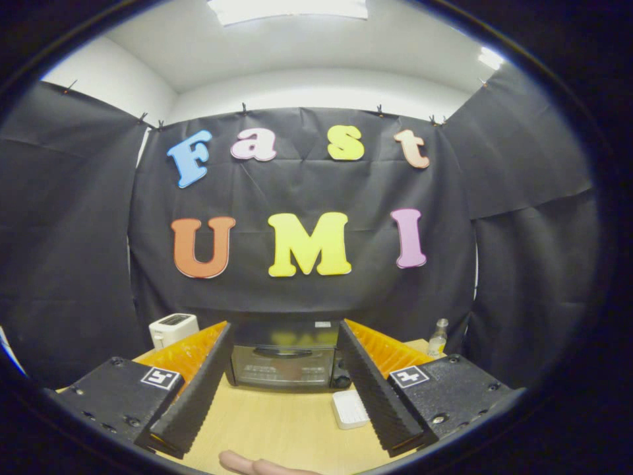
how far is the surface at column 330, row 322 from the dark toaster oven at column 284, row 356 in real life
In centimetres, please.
24.4
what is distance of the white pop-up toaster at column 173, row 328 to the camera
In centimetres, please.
53.8
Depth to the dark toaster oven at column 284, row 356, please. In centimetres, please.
43.3
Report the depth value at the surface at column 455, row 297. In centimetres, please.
86.8
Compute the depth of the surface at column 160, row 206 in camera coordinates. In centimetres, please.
84.7
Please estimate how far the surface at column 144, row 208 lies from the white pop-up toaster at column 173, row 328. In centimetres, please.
71.2
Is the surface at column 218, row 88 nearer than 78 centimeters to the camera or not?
No.
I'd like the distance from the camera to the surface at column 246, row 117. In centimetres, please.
97.9
